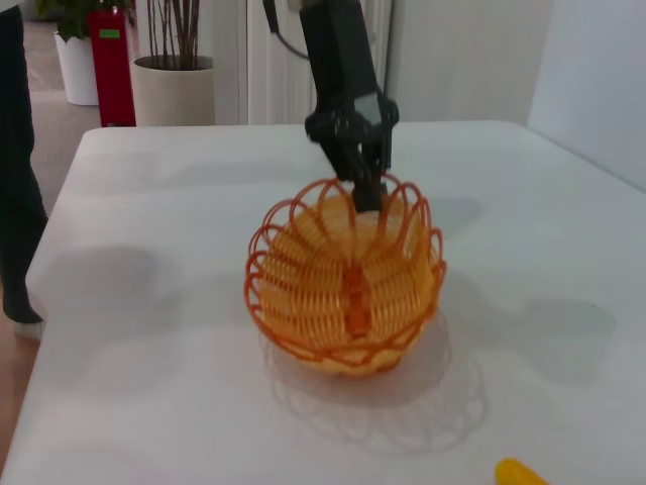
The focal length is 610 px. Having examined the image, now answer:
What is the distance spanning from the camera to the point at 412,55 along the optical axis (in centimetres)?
167.9

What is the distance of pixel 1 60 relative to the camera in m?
1.188

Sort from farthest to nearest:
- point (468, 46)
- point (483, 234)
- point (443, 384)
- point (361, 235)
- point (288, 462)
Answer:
point (468, 46) > point (483, 234) > point (361, 235) > point (443, 384) > point (288, 462)

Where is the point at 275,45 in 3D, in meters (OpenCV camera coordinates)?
(-0.160, -0.578, 1.797)

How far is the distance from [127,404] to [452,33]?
128.8 cm

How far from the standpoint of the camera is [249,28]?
1789 mm

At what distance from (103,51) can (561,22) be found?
9.270 ft

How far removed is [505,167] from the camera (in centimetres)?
71.6

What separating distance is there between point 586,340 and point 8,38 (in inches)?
47.00

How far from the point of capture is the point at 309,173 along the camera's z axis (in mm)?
671

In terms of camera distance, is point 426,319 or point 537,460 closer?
point 537,460

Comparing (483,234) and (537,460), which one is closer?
(537,460)

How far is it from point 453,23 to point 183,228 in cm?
108.4

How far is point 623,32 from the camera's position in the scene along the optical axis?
0.685 meters

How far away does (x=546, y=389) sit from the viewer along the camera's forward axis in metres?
0.357

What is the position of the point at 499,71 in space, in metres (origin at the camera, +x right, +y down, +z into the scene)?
(0.334, -0.340, 1.212)

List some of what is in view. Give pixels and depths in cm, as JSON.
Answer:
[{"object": "basket", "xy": [343, 284], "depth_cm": 40.3}, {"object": "red stand", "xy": [114, 61], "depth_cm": 315.0}]

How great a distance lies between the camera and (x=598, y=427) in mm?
331
